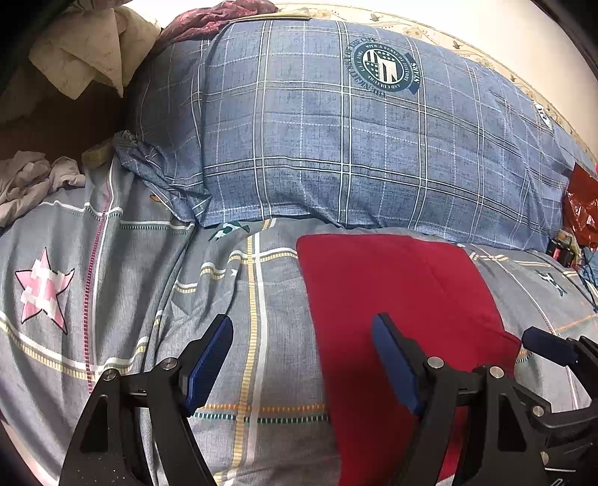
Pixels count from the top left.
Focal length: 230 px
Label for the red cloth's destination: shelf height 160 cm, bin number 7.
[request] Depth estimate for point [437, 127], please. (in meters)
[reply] approximately 0.322m
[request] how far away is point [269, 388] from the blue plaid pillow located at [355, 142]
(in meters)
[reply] approximately 0.358m
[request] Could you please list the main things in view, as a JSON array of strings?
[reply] ["blue plaid pillow", "folded red cloth", "grey patterned bedding", "beige cloth", "dark red cloth", "shiny reddish-brown item", "black gripper fingers with blue pads"]
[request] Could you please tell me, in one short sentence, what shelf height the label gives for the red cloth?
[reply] The label gives a shelf height of 160 cm.
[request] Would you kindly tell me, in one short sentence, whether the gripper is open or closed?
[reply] The gripper is open.
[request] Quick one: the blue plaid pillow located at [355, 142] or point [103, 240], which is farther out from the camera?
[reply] the blue plaid pillow located at [355, 142]
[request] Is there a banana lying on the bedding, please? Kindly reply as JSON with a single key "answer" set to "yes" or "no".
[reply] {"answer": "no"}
